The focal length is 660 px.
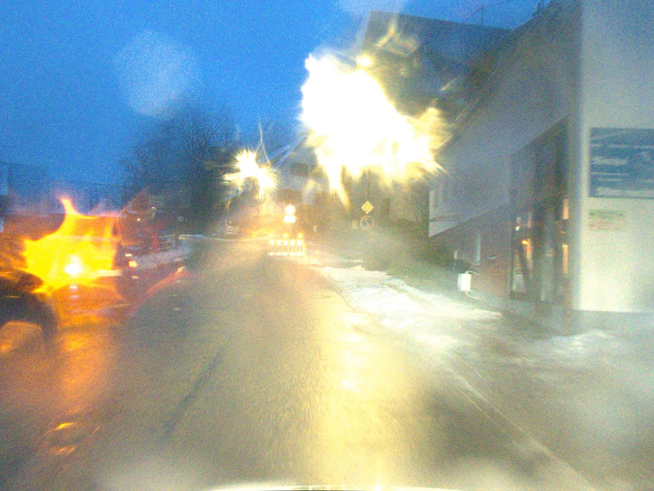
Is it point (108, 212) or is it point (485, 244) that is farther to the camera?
point (108, 212)

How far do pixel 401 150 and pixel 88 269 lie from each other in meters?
24.3

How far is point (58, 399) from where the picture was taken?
6.32 meters

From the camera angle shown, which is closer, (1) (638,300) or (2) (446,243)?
(1) (638,300)

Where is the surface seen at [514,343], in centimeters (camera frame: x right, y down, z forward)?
(280, 139, 992)

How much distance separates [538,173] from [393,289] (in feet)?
19.0

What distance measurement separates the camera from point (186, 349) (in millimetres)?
9178

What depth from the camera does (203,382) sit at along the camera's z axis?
720cm

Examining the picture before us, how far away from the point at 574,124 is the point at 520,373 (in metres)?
4.54

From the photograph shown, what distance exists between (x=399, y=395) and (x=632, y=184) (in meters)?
5.83

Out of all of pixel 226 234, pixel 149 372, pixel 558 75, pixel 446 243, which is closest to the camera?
pixel 149 372

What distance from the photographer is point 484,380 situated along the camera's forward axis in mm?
7476

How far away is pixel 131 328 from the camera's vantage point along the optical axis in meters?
11.3

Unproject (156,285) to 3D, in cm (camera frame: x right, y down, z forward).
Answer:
(-324, 73, 1249)

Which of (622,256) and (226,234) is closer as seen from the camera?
(622,256)

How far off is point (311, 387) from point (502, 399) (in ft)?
6.54

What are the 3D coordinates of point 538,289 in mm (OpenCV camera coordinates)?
(4125, 824, 13031)

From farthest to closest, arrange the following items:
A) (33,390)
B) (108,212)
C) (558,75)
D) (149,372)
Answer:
1. (108,212)
2. (558,75)
3. (149,372)
4. (33,390)

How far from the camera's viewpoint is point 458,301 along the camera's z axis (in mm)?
16046

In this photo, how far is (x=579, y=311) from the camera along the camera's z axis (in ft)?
34.3

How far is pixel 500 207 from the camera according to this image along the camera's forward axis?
15629 mm

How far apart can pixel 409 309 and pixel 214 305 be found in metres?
4.50

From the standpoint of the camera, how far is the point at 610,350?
360 inches
